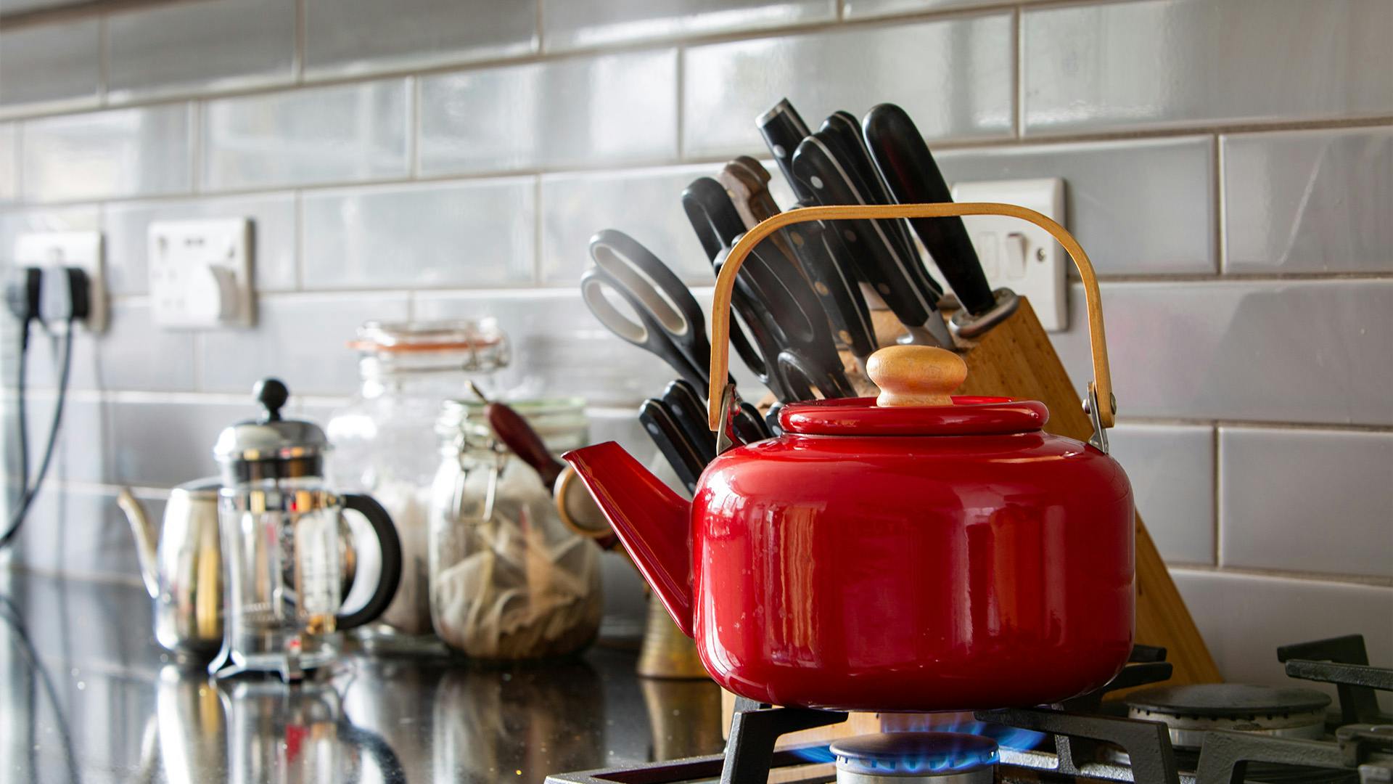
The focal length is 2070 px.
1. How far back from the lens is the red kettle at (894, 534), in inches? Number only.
32.1
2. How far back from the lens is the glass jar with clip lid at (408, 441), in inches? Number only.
52.9
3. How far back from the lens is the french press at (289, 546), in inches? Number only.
48.8
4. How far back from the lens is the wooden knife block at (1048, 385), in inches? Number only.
40.7
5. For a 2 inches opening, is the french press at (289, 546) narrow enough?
No.
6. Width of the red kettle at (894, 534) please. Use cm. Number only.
21.1
